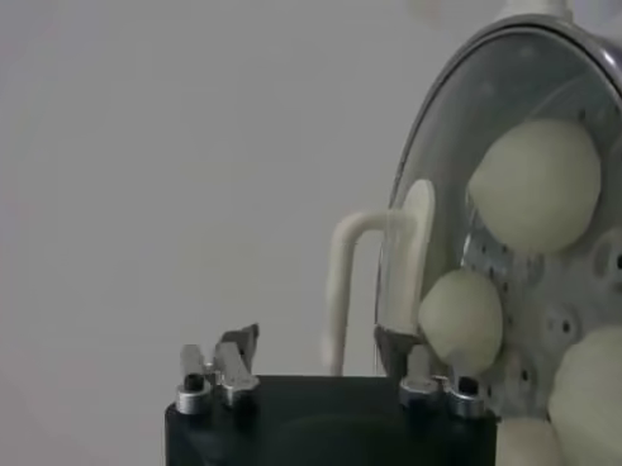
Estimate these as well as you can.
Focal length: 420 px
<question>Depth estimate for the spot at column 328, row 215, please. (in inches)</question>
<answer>20.9 in.</answer>
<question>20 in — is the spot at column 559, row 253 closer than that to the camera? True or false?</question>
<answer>True.</answer>
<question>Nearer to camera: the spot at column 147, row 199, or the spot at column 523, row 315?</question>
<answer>The spot at column 523, row 315.</answer>
